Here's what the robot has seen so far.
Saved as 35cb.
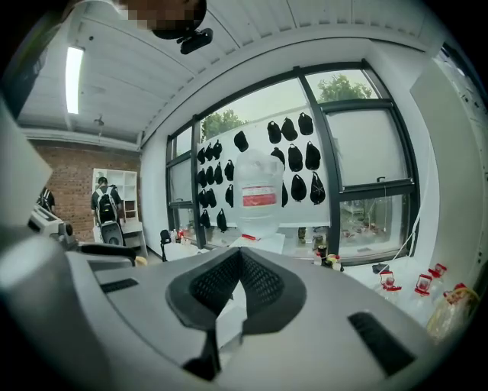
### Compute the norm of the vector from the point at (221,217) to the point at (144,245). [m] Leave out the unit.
2.01

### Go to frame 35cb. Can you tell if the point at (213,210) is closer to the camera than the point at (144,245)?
Yes.

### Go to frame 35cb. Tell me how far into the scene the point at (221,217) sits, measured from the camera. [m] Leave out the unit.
1.45

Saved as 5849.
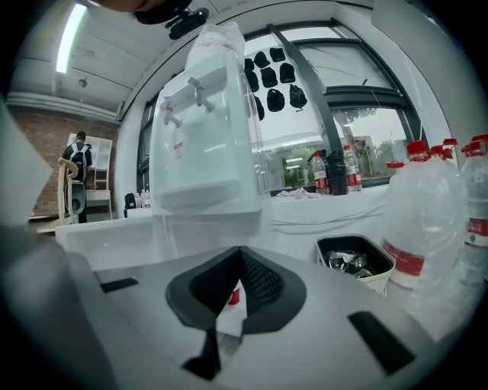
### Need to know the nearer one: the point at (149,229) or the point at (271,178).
point at (149,229)

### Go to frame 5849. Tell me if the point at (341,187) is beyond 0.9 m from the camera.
No.

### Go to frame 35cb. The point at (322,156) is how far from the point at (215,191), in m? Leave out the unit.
1.29

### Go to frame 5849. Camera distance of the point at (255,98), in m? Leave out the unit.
0.82

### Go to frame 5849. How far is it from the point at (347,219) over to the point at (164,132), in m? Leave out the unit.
0.71

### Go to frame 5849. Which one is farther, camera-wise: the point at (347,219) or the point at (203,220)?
point at (347,219)

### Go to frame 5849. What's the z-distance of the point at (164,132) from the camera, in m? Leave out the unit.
0.29

